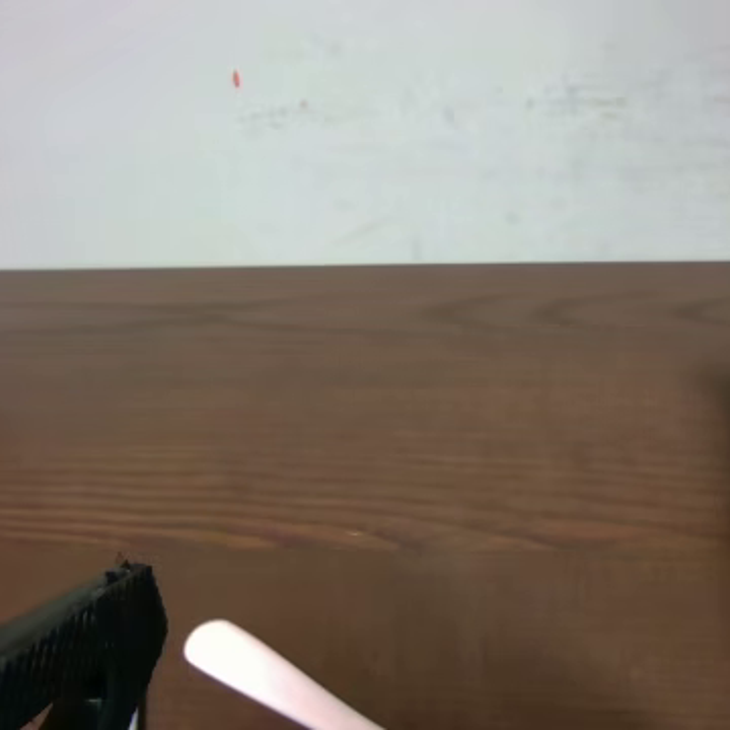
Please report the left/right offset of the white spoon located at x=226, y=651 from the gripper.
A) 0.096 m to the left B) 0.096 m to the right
A) 0.096 m to the left
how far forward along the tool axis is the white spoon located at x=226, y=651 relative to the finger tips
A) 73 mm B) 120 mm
B) 120 mm
